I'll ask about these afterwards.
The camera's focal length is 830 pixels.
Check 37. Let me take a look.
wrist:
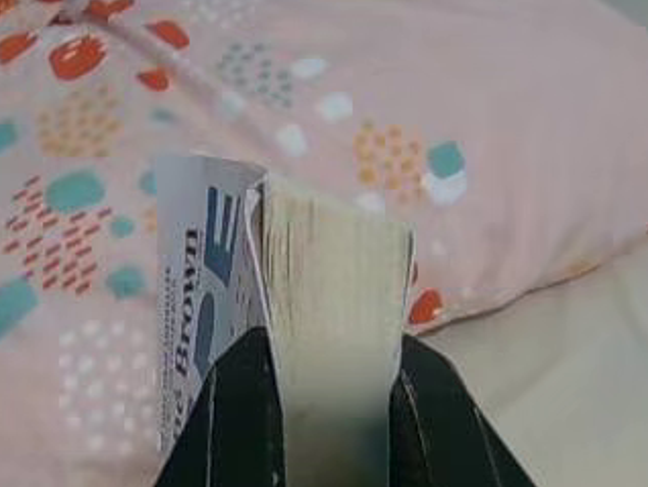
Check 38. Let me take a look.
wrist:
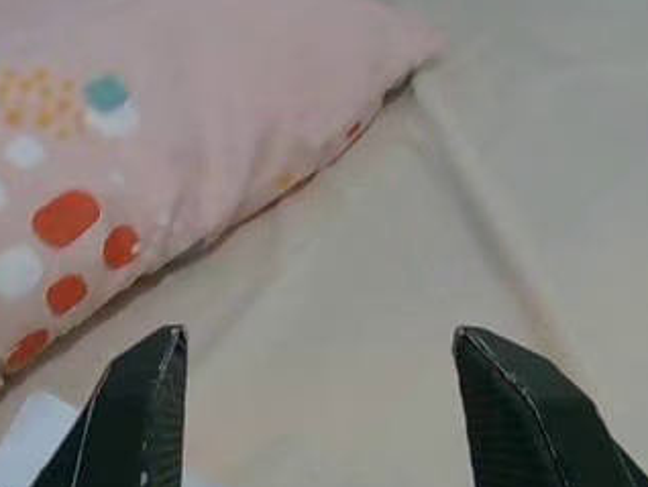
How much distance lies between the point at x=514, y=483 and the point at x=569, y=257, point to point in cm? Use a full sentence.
The real-world distance between the point at x=514, y=483 and the point at x=569, y=257 is approximately 40.9 centimeters.
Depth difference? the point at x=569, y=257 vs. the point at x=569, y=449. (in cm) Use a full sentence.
Relative to the point at x=569, y=449, the point at x=569, y=257 is further back by 39.8 centimeters.
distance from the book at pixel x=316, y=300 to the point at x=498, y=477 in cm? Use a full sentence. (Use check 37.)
The 3D distance between the book at pixel x=316, y=300 and the point at x=498, y=477 comes to 2.6 centimeters.
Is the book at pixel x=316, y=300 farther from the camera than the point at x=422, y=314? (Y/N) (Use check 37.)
N
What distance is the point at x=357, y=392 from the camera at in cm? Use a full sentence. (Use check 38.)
The point at x=357, y=392 is at a depth of 40.4 centimeters.
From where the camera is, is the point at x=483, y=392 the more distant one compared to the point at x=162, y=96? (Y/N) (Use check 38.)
N
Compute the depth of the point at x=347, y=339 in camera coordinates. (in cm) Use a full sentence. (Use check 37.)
The distance between the camera and the point at x=347, y=339 comes out to 9.1 centimeters.
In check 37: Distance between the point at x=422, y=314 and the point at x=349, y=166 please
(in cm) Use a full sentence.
Between the point at x=422, y=314 and the point at x=349, y=166, the distance is 10.0 centimeters.
